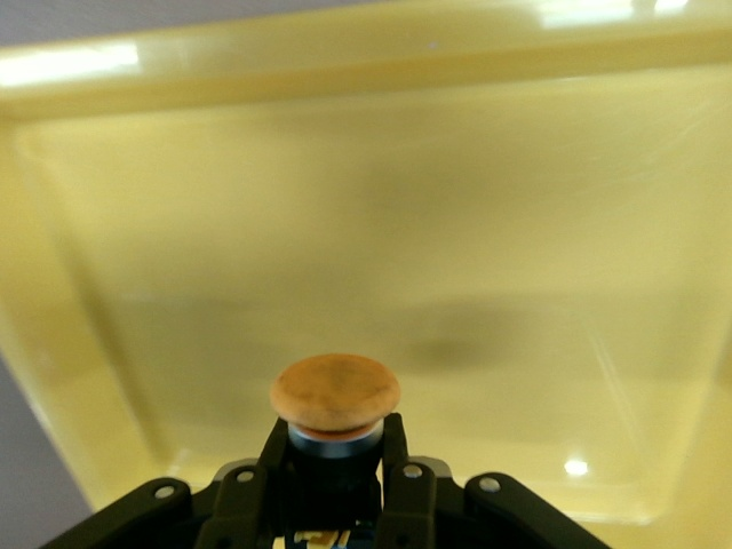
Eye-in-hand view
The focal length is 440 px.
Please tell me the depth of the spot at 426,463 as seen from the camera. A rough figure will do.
13 cm
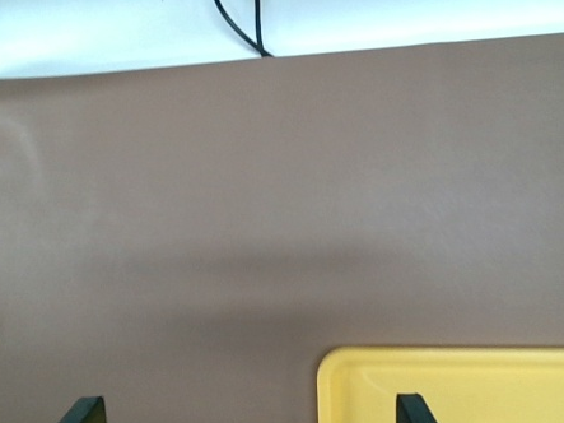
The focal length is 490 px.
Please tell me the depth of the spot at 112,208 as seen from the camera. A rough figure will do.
63 cm
